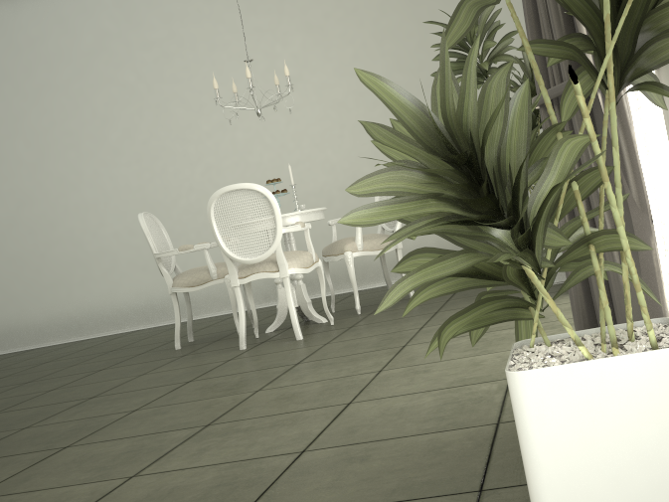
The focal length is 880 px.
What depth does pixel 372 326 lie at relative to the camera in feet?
18.5

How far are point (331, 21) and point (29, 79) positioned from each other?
339 cm

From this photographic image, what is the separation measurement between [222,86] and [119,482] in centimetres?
666

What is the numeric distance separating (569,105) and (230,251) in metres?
3.99

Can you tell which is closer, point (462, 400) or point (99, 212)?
point (462, 400)

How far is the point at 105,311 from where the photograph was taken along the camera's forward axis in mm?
9601

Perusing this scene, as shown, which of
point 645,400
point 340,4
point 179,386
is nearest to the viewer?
point 645,400

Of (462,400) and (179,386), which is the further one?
(179,386)

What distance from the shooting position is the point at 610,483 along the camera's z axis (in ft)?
5.03

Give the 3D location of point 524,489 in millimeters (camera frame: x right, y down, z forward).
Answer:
(433, 543, 2002)

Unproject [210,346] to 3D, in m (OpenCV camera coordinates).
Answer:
(-0.88, 0.68, 6.42)

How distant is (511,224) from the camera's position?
4.93 ft

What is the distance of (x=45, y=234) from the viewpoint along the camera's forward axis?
31.9 feet

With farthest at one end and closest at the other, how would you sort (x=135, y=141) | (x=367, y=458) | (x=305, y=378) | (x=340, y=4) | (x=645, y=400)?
1. (x=135, y=141)
2. (x=340, y=4)
3. (x=305, y=378)
4. (x=367, y=458)
5. (x=645, y=400)

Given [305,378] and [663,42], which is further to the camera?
[305,378]

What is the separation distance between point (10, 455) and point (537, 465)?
9.22ft

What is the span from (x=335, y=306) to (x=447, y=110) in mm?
6122

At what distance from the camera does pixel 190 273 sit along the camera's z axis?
664 cm

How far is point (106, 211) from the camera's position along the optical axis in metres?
9.51

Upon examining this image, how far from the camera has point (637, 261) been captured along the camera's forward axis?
2.41 metres

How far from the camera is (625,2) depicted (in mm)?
1716

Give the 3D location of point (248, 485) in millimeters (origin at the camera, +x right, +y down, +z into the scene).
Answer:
(-241, 659, 2536)

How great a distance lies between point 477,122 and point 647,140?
115cm
